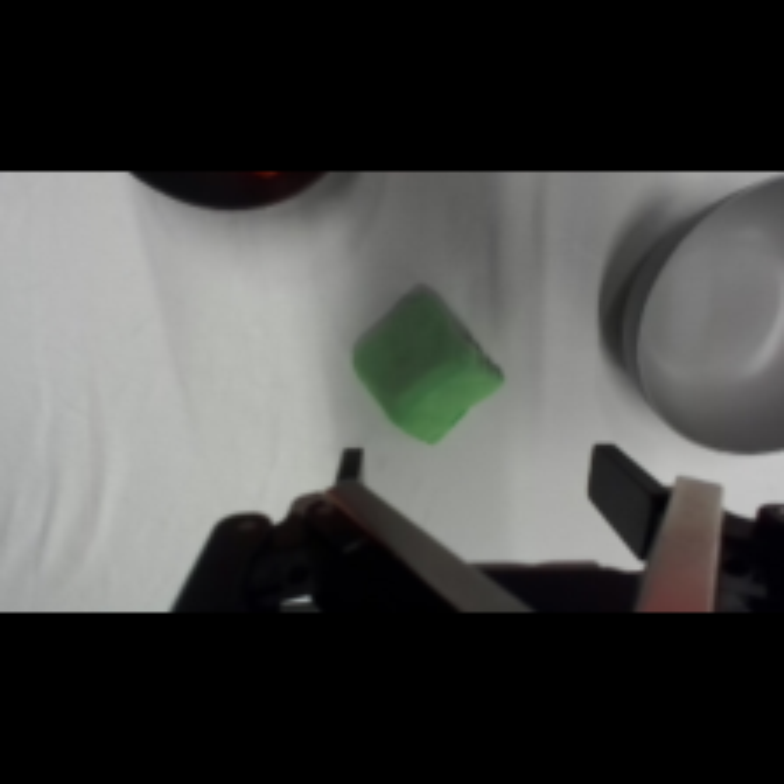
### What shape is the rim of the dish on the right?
Round

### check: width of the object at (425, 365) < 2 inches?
No.

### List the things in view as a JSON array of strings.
["green block", "grey bowl", "dark round object", "gripper jaws", "white cloth"]

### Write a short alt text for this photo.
A robot gripper reaches toward a green block on a white cloth, with a grey bowl off to the right.

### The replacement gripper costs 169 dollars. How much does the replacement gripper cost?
169 dollars

